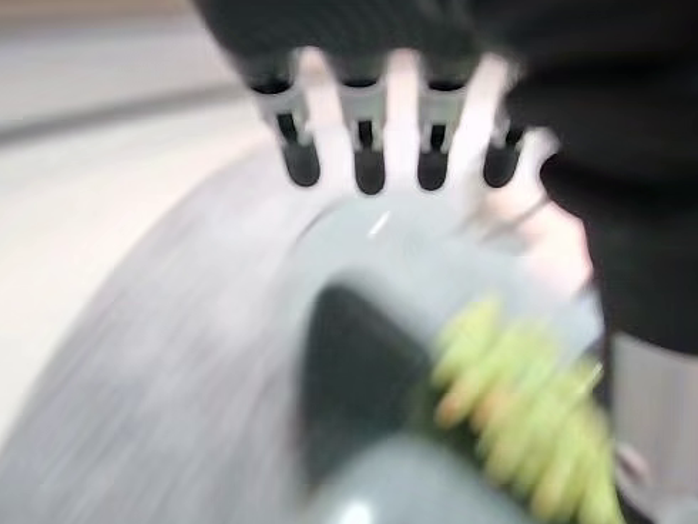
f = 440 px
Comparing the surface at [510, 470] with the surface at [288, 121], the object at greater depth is the surface at [510, 470].
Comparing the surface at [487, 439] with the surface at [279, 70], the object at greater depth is the surface at [487, 439].
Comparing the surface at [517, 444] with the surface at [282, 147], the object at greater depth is the surface at [517, 444].
